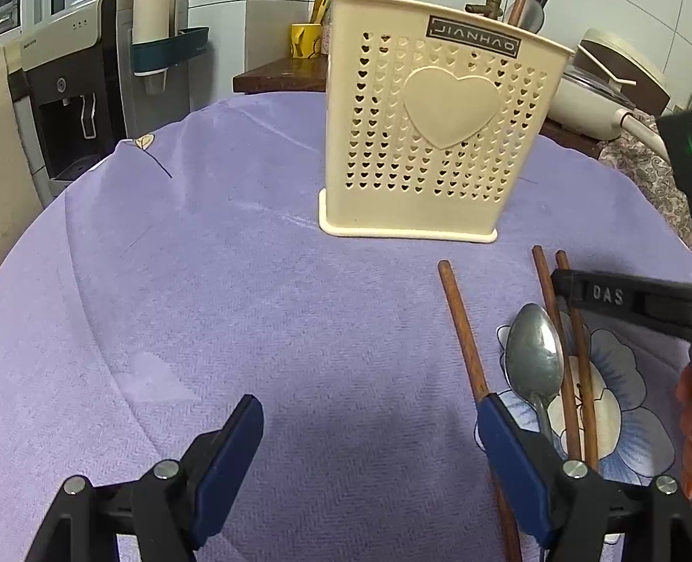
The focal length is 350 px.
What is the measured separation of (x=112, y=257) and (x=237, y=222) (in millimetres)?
96

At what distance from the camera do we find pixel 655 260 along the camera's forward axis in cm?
24.7

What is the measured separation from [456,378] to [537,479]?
97mm

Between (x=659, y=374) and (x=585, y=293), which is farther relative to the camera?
(x=659, y=374)

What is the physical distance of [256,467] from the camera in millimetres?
124

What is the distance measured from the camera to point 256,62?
711 millimetres

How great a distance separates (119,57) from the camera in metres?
0.459

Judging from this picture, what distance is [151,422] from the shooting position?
132 millimetres

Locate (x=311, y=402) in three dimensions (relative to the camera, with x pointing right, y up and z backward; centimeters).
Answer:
(-1.6, -5.3, -14.8)

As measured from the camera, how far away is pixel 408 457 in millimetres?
131

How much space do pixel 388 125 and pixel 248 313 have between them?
0.424 ft

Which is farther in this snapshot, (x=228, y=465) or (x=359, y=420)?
(x=359, y=420)

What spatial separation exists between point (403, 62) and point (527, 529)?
197mm

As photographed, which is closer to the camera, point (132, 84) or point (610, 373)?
point (610, 373)

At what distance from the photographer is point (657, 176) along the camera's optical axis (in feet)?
1.645

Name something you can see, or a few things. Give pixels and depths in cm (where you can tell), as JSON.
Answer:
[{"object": "purple tablecloth", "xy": [256, 307], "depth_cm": 18.5}, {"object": "metal spoon", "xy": [535, 358], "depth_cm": 15.4}, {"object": "water dispenser", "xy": [73, 102]}, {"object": "cream utensil holder", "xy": [427, 125], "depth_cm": 18.1}]

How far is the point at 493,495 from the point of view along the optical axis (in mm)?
118

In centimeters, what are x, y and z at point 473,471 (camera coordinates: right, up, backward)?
(5.4, -8.1, -12.6)
